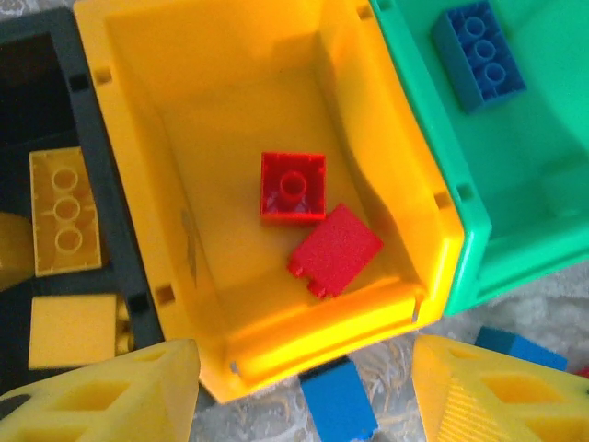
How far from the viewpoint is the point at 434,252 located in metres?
0.15

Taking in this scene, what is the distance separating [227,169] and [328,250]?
7.9cm

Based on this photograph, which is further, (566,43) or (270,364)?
(566,43)

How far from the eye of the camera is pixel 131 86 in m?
0.16

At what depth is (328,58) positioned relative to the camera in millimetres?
195

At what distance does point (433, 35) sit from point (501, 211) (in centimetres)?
12.3

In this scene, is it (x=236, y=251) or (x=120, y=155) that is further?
(x=236, y=251)

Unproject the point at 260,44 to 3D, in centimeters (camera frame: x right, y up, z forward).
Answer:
(-2.0, 9.5, 19.3)

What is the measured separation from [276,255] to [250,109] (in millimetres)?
91

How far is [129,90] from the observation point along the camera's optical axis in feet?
0.50

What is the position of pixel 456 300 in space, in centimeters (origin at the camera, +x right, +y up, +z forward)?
(7.8, -3.9, 17.7)

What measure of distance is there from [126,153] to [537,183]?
242mm

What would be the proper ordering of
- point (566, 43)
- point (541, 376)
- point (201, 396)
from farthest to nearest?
point (566, 43) → point (201, 396) → point (541, 376)

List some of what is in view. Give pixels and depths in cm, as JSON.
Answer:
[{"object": "yellow bin", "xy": [396, 176], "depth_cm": 16.4}, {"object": "green bin", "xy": [515, 212], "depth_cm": 23.1}, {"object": "black bin", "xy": [37, 92], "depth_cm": 17.1}]

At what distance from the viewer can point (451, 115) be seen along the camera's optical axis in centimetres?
23.5

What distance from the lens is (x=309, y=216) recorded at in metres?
0.18

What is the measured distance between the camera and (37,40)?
14.4cm

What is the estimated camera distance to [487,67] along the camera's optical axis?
218 mm
